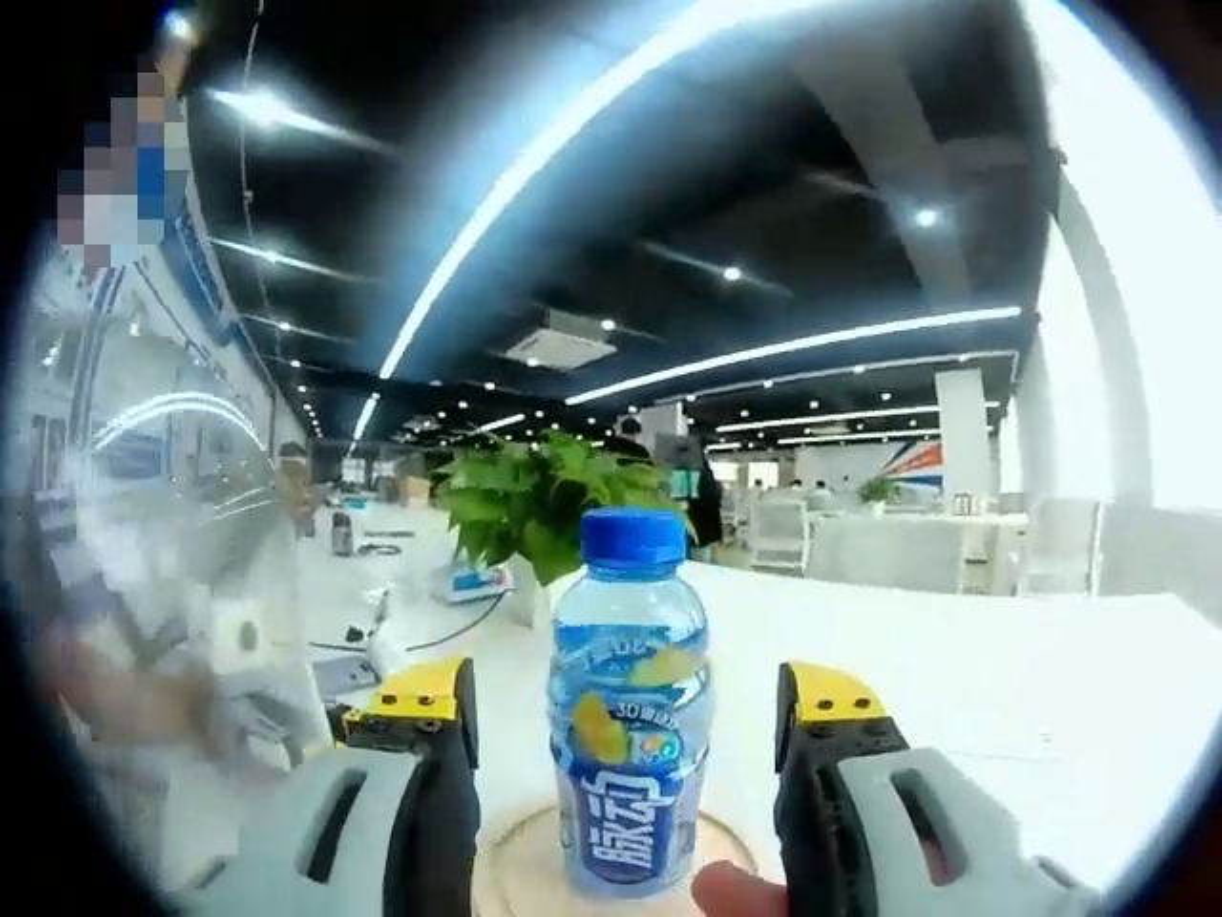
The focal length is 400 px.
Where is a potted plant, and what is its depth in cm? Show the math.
Location: (545, 503)
Edge pixels: (457, 539), (619, 453)
Apparent size = √((619 − 457)² + (539 − 453)²) = 183 px
True size ≈ 26.8 cm
Depth = focal length × true size / apparent size = 400 × 26.8 / 183 = 58.6 cm
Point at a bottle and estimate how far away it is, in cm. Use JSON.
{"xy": [631, 738], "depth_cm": 11.9}
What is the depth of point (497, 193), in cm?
185.0
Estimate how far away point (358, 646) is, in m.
0.424
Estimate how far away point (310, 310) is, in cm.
294.3
